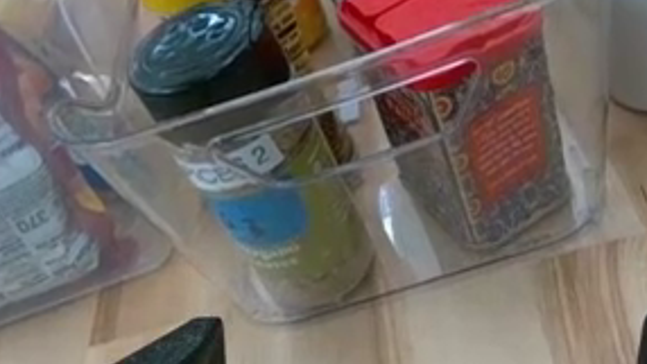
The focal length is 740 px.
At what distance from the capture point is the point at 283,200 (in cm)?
21.7

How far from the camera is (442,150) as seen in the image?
0.211 meters

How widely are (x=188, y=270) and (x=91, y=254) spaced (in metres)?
0.040

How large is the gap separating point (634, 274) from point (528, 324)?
0.125ft

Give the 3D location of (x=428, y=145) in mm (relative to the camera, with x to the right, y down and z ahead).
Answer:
(30, -10, 209)

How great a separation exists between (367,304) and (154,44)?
0.114 metres

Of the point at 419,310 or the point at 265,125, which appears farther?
the point at 419,310

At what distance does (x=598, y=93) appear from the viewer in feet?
0.704

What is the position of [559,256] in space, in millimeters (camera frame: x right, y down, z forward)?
(81, 26, 245)

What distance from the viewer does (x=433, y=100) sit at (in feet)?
0.665

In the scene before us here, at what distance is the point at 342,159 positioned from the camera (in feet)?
0.725

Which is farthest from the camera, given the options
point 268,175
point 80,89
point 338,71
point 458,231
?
point 80,89

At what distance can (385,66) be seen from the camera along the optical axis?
0.613 feet

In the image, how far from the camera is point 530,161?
0.732ft

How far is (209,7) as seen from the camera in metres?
0.224

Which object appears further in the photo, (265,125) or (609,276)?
(609,276)

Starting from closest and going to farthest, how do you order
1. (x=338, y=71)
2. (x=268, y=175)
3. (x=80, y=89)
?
(x=338, y=71) < (x=268, y=175) < (x=80, y=89)

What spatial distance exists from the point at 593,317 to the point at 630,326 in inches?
0.44

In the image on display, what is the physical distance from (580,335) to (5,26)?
203 mm

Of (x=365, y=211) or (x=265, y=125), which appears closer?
(x=265, y=125)

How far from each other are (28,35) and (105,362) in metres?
0.126

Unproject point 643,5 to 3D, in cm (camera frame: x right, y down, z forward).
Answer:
(10.5, -5.8, 23.7)

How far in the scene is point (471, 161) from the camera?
21.7 cm
